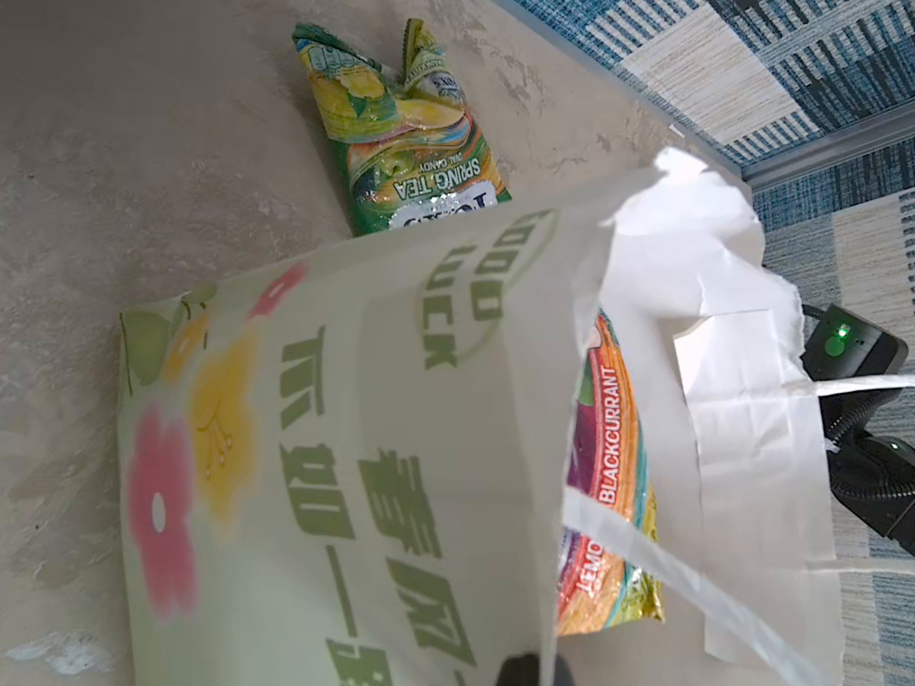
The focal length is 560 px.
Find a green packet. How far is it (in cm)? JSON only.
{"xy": [402, 128], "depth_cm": 35.7}
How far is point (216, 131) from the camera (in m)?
0.32
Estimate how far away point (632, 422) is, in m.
0.19
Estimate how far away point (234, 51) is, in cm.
32.9
